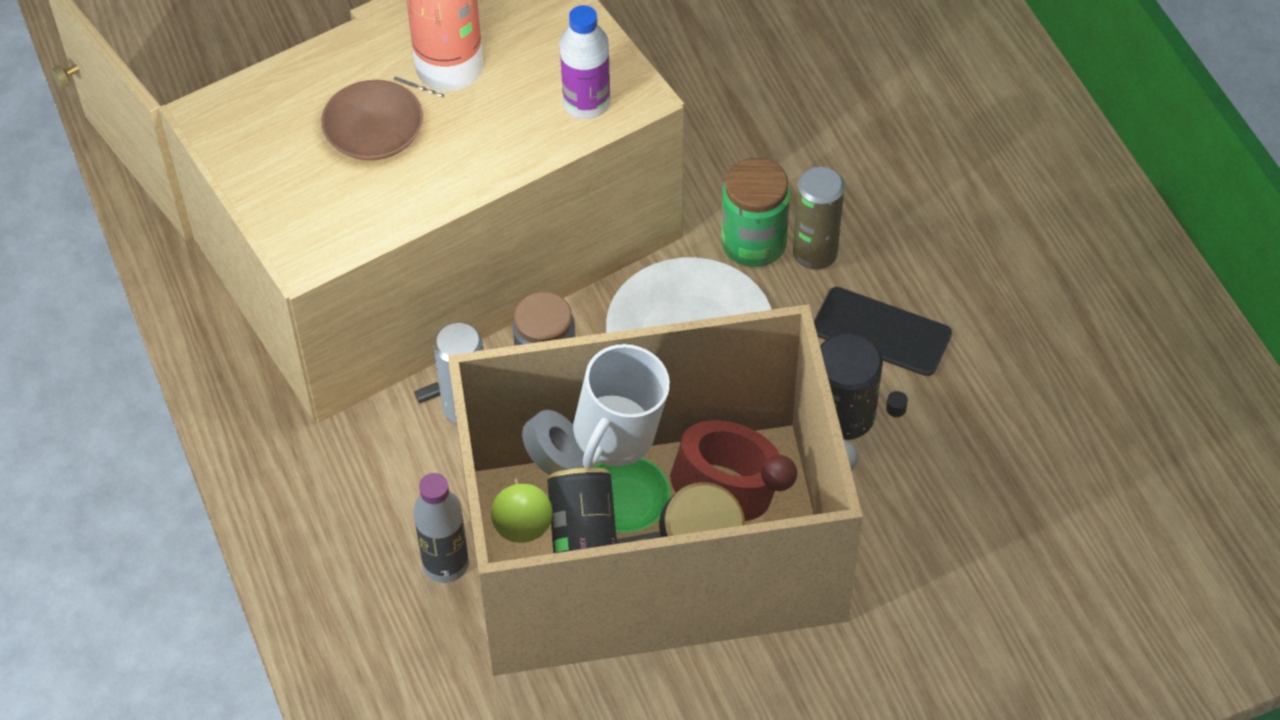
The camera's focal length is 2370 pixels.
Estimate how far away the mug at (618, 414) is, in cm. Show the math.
Actual span ≈ 12.5 cm
Edges: (606, 464), (636, 346)
Span in the image = √((636 − 606)² + (464 − 346)²) = 122 px
Depth = focal length × actual span / span in the image = 2370 × 12.5 / 122 = 242.8 cm
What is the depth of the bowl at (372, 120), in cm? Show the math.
Actual span ≈ 10.9 cm
Edges: (321, 120), (422, 120)
Span in the image = 422 − 321 = 101 px
Depth = focal length × actual span / span in the image = 2370 × 10.9 / 101 = 255.8 cm
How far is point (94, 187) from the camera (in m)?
2.85
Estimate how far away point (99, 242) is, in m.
3.81
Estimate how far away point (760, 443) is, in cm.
257.2
